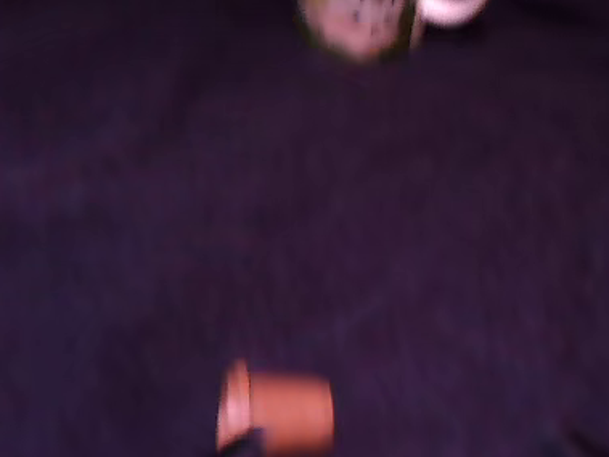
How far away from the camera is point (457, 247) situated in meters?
0.284

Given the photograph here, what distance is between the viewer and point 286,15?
39.6 cm

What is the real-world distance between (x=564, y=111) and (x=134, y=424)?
23.5 cm

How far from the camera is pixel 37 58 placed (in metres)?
0.365

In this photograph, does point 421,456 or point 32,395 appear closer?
point 421,456

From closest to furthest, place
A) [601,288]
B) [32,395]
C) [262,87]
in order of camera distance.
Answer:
[32,395]
[601,288]
[262,87]

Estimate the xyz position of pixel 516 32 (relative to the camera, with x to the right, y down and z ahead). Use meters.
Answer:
(0.111, -0.102, 0.380)

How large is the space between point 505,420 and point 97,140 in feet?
0.684

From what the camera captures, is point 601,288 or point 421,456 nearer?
point 421,456

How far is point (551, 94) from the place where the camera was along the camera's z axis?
0.344 metres

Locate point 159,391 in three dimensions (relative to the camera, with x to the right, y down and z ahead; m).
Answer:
(-0.048, 0.054, 0.242)

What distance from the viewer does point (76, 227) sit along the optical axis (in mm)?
291

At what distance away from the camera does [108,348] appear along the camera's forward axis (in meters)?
0.254

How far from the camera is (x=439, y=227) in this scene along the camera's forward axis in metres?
0.291

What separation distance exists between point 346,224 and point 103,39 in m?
0.167

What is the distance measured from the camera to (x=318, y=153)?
324 millimetres

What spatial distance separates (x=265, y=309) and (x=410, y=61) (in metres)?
0.168

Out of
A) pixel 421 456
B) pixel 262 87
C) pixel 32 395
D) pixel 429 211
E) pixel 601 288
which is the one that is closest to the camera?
pixel 421 456

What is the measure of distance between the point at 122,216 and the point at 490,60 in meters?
0.196

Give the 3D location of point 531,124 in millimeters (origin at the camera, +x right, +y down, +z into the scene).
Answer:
(104, -48, 331)

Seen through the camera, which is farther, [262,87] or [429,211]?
[262,87]

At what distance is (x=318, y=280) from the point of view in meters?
0.273

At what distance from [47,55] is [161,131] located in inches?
3.07
